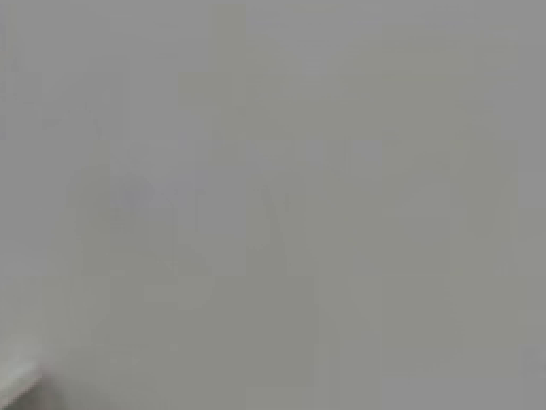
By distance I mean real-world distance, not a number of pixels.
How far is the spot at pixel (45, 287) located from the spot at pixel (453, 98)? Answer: It comes to 17.6 in.
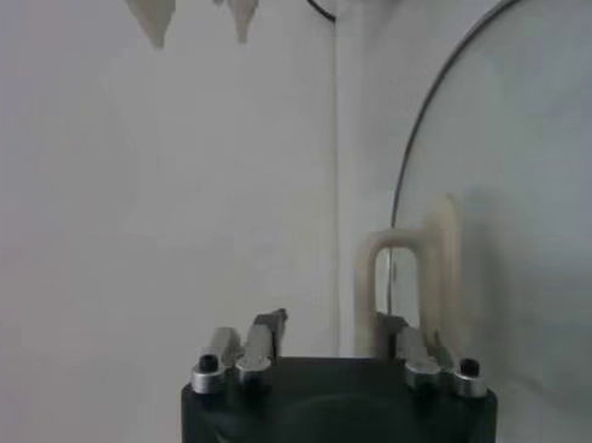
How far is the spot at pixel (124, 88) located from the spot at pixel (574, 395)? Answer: It comes to 22.4 in.
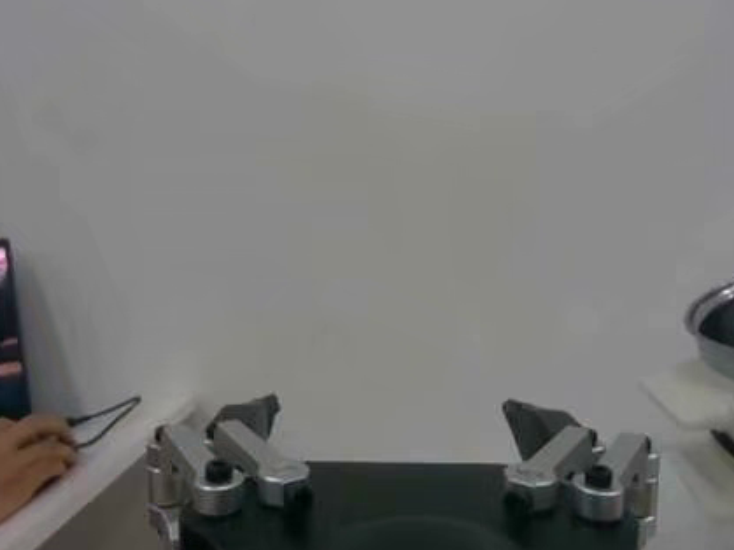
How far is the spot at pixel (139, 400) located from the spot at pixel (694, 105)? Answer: It comes to 28.5 in.
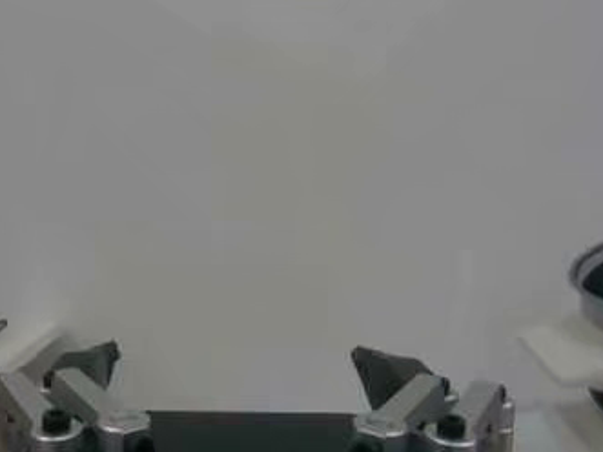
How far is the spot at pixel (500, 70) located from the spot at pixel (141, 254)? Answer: It comes to 17.2 in.
